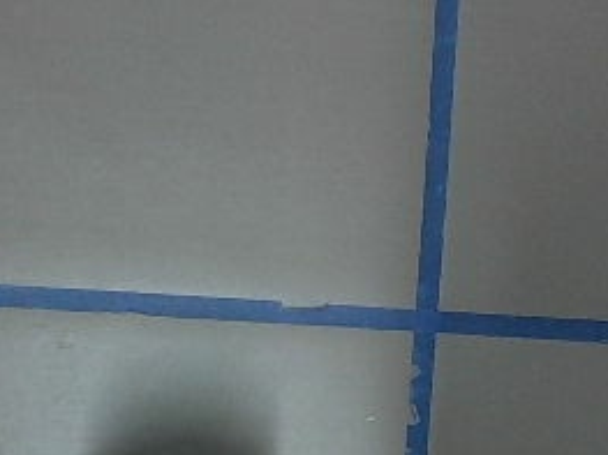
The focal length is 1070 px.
The photo places the spot at pixel (364, 262) at a depth of 18.5 inches.
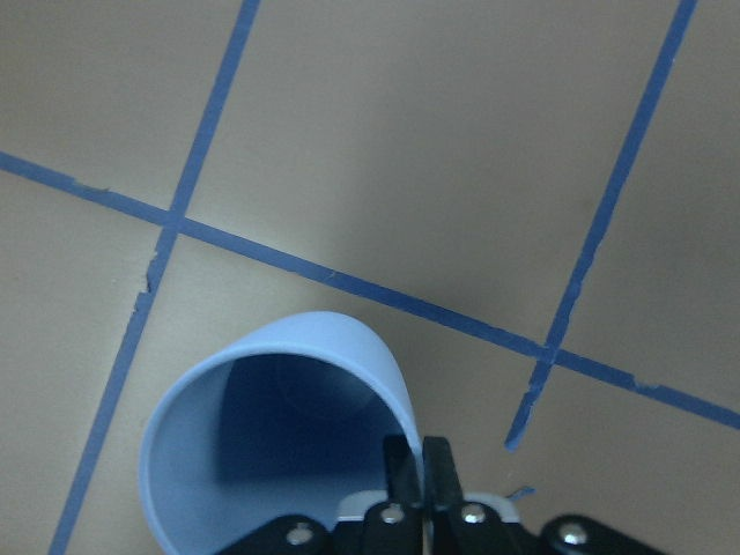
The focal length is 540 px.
The photo places the spot at pixel (322, 444) at a depth of 9.1 inches.
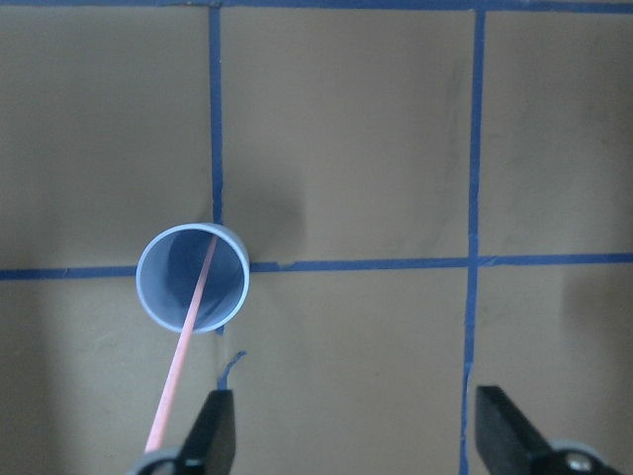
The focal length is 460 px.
The photo places the spot at pixel (430, 108) at a depth of 16.9 inches.
